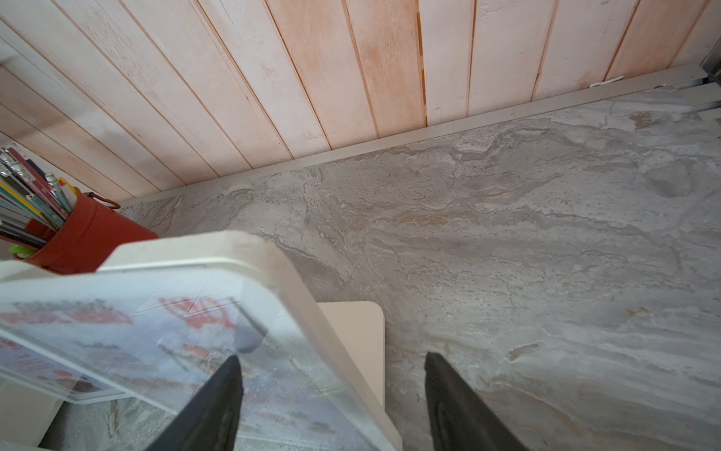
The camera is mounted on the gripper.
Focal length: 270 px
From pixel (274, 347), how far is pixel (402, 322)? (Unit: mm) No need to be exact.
178

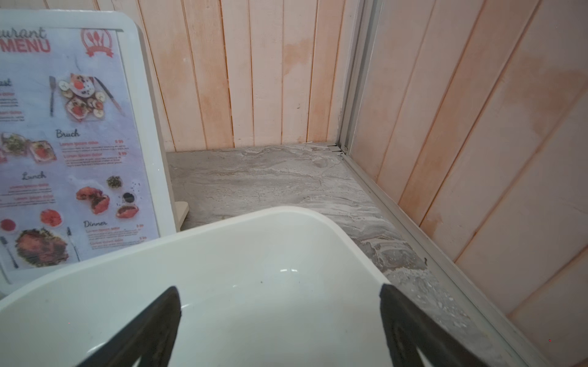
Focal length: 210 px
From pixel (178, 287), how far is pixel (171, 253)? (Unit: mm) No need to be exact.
35

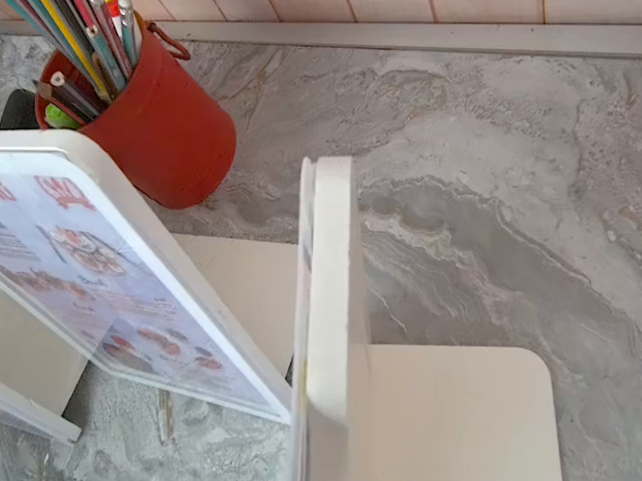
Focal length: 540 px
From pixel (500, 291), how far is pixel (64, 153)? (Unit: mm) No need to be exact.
239

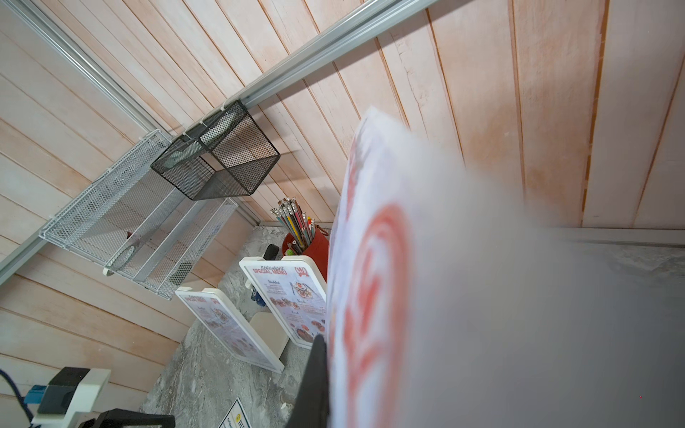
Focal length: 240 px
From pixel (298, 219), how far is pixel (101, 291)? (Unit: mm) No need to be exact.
605

